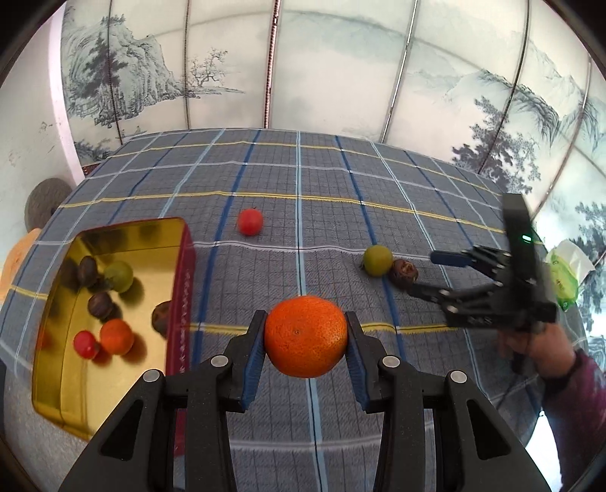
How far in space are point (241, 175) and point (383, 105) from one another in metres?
0.73

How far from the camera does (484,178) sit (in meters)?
0.62

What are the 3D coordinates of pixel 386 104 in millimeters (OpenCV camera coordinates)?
(331, -610, 747)

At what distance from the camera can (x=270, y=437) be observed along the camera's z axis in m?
0.14

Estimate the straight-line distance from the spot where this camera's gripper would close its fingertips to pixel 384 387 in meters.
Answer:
0.07

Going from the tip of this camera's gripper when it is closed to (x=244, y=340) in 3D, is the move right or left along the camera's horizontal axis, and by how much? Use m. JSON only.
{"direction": "left", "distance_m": 0.024}

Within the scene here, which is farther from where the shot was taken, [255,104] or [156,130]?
[156,130]

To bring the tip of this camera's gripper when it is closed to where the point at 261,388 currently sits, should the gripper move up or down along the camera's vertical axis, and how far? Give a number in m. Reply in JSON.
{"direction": "down", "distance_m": 0.078}

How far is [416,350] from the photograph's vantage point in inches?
8.28

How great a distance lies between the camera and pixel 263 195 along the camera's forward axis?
13.77 inches

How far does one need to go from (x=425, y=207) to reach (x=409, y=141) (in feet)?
2.09

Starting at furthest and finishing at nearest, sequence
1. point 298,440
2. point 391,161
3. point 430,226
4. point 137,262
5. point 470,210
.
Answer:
point 391,161
point 470,210
point 430,226
point 137,262
point 298,440

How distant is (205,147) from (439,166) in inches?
25.02

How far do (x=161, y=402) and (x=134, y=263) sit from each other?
0.25 metres

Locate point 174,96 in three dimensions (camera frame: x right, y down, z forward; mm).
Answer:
(-653, -801, 826)

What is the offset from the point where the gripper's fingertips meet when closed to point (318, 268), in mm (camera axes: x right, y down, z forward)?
(17, -21, 137)

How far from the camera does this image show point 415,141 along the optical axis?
32.74 inches

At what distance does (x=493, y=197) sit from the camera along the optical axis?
0.52 metres

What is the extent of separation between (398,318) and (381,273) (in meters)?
0.06

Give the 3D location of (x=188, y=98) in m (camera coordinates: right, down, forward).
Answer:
(-0.570, -0.774, 0.842)

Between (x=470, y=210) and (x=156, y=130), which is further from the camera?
(x=156, y=130)

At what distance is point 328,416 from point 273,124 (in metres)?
0.96

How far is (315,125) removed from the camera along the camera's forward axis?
0.84 meters

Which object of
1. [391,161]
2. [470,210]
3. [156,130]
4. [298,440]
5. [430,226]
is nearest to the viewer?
[298,440]

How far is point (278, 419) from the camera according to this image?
0.16 meters

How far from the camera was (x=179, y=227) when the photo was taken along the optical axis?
0.776 feet

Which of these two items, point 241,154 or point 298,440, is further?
point 241,154
